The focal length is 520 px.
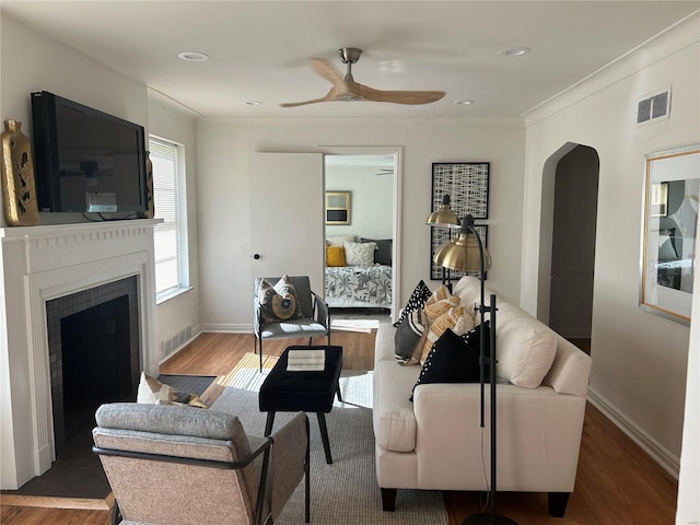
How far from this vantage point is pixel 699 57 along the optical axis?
273 centimetres

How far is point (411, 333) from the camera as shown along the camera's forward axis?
3.33 meters

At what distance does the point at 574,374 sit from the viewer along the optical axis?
2.38 metres

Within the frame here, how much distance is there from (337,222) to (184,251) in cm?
402

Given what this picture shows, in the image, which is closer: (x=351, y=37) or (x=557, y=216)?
(x=351, y=37)

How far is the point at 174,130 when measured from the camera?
5.27 m

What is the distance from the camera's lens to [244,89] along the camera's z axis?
431 centimetres

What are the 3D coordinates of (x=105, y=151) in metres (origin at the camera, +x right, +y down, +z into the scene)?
(-1.59, -0.72, 3.41)

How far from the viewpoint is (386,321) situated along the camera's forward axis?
6.73 meters

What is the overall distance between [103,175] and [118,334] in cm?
128

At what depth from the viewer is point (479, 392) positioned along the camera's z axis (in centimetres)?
241

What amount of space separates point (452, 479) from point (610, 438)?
1.54 m

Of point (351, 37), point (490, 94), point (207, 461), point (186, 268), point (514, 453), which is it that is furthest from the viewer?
point (186, 268)

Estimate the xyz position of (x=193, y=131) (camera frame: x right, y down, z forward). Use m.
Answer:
(-1.74, -1.45, 5.81)

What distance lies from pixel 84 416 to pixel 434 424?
2.53 meters

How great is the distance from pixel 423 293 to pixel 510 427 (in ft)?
5.47

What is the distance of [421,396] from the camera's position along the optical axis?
242cm

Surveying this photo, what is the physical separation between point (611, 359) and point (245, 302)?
3.91 metres

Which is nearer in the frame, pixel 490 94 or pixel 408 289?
pixel 490 94

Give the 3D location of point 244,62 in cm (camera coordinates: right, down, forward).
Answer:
(-71, -133, 350)

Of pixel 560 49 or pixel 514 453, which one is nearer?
pixel 514 453

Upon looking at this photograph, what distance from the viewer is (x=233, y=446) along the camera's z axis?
1777 mm

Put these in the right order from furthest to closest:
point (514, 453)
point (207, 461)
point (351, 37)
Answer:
1. point (351, 37)
2. point (514, 453)
3. point (207, 461)
